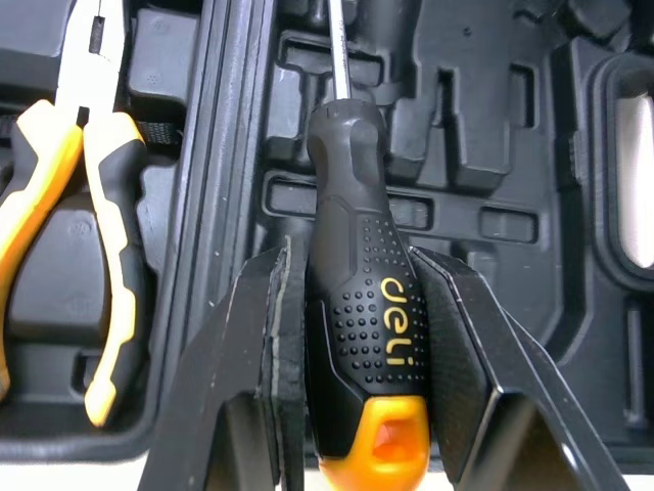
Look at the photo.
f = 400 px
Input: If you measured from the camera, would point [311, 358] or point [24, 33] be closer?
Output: point [311, 358]
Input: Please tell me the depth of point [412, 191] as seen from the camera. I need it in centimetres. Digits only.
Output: 15.3
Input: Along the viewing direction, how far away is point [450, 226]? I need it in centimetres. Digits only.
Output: 15.3
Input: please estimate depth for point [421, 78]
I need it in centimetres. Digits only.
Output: 15.3
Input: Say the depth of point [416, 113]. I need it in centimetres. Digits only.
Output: 15.1
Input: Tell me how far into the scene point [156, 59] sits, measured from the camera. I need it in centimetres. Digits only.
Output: 13.9
